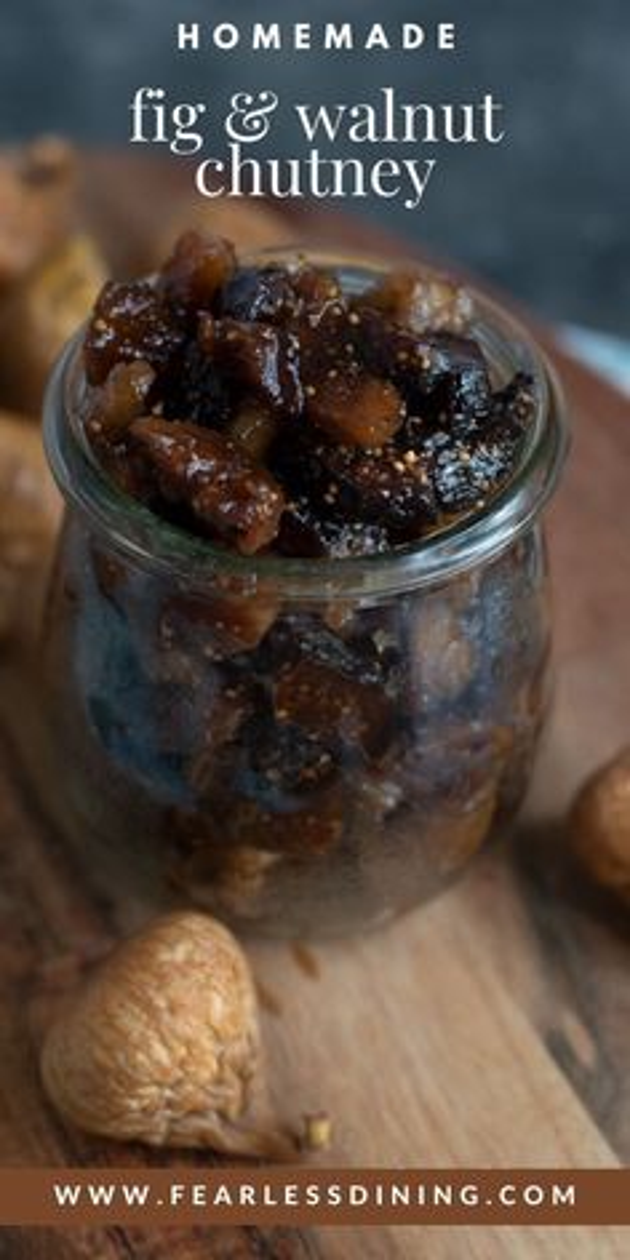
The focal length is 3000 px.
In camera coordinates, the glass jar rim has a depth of 397 millimetres.
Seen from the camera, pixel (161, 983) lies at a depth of 420 millimetres.
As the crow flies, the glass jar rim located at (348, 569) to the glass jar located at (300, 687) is 19 millimetres.
